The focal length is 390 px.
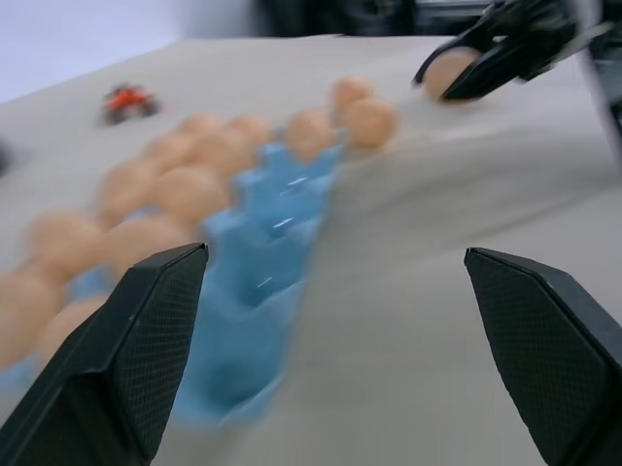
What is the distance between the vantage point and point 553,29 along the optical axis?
0.790 ft

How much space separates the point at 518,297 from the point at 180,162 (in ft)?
0.795

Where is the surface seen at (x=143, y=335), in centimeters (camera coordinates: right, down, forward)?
(-2.8, 1.7, 6.4)

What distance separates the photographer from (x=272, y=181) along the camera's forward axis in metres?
0.259

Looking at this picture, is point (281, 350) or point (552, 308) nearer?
point (552, 308)

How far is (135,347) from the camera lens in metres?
0.062

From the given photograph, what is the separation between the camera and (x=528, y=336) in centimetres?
7.5

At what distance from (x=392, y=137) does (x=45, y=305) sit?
0.282 metres

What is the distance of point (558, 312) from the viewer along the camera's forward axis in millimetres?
67

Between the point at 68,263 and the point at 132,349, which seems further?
the point at 68,263

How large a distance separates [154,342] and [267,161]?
216 millimetres

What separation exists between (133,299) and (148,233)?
0.434 ft

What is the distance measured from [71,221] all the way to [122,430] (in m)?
0.182

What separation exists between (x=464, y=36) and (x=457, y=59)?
3.5 cm

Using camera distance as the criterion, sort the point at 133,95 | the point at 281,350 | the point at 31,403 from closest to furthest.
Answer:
the point at 31,403 < the point at 281,350 < the point at 133,95

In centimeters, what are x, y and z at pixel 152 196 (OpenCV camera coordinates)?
(-9.3, -2.3, 22.4)

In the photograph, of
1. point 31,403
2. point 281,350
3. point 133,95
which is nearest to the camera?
point 31,403

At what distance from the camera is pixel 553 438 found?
0.067 meters

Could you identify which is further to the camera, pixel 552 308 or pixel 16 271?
pixel 16 271

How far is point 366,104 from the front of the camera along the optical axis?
31.9 centimetres

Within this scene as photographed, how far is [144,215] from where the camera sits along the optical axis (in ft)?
0.680

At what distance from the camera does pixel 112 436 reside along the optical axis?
0.061 meters

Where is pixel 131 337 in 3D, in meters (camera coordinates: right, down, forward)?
(-0.029, 0.016, 0.061)
